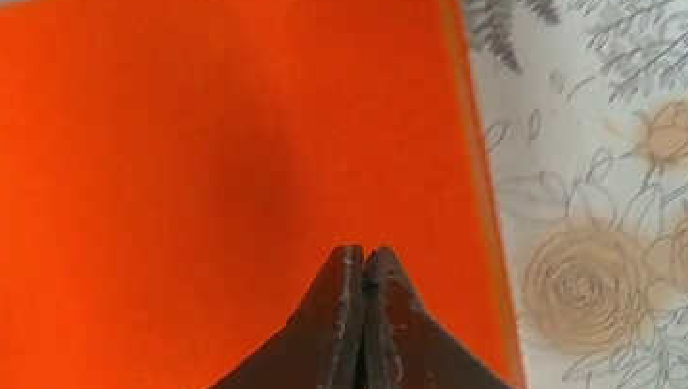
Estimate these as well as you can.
Report the point-to-point distance between the spot at (204, 85) and the spot at (18, 50). (in centimeters)
Around 5.4 cm

distance the spot at (73, 184) and the spot at (204, 322)
(in centimeters)
Around 5.2 cm

Depth estimate for the spot at (18, 50), please. (in centimeters)
Around 22.7 cm

Camera distance of the spot at (204, 85)? (in centimeters)
Around 21.9 cm

Distance of the spot at (115, 219) relative to the spot at (129, 94)? (in centimeters)
Around 3.4 cm

What depth would a depth sensor at the camera report for the spot at (129, 94)? (in centimeters)
Around 22.3 cm

What is the depth value of the spot at (73, 184)? (in centimeters)
Around 22.9 cm

How far into the scene is the spot at (115, 219), counting from the camera? (in centimeters)
Around 22.7 cm

